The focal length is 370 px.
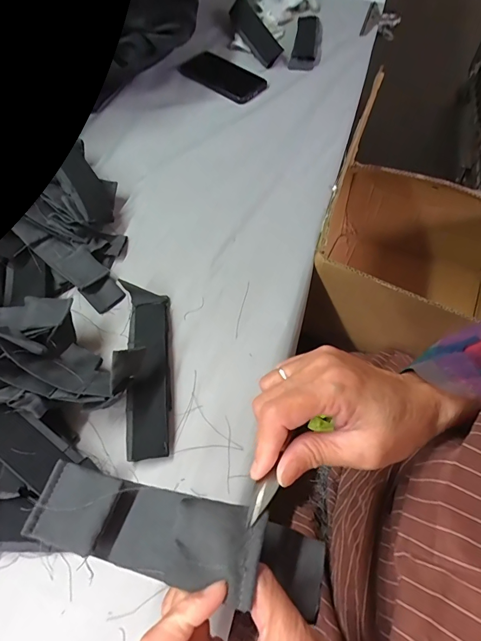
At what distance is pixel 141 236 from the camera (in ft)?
1.73

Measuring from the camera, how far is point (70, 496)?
9.34 inches

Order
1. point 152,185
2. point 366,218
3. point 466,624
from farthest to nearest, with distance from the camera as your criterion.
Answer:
point 366,218 → point 152,185 → point 466,624

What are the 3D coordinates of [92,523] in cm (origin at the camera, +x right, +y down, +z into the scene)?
(-8.9, 12.3, 22.4)

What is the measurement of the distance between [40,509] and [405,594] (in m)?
0.22

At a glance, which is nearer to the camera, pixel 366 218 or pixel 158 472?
pixel 158 472

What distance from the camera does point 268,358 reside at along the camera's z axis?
429 mm

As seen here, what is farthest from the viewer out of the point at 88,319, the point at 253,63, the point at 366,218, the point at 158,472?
the point at 366,218

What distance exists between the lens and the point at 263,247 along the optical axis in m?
0.50

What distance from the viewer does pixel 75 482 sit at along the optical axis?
242 mm

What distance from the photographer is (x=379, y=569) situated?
29.5cm

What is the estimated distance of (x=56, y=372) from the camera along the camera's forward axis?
0.38m

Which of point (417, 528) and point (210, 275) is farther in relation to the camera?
point (210, 275)

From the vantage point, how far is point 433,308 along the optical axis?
1.464 feet

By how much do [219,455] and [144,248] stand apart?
0.30 meters

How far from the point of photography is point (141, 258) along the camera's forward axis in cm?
51.1

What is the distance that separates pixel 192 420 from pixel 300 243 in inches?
10.60

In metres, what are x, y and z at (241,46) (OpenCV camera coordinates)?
(0.003, -0.540, 0.730)

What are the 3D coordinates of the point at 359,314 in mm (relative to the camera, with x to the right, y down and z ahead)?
(167, -9, 521)

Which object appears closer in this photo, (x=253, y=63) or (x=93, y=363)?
(x=93, y=363)

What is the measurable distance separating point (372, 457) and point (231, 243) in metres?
0.37

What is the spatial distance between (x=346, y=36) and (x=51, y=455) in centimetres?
85.4

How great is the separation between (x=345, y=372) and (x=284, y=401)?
0.128 ft
